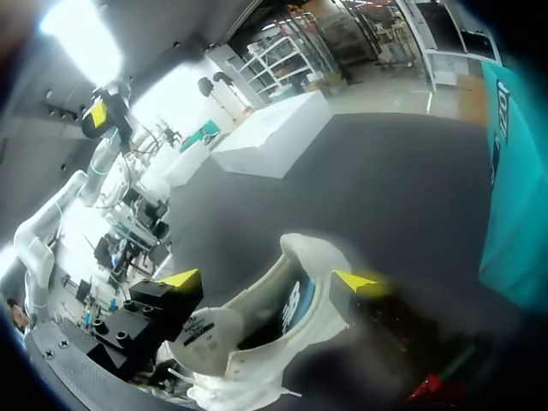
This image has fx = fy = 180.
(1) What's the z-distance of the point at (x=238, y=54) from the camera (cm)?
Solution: 371.5 centimeters, roughly.
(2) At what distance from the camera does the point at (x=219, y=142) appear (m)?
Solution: The camera is 1.320 meters from the point at (x=219, y=142).
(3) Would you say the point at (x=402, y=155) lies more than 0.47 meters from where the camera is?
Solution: Nope.
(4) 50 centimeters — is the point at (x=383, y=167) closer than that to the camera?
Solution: Yep.
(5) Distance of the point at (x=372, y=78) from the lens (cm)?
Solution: Somewhere near 231.4 centimeters.
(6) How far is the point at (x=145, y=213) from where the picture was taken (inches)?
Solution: It's roughly 130.6 inches from the lens.
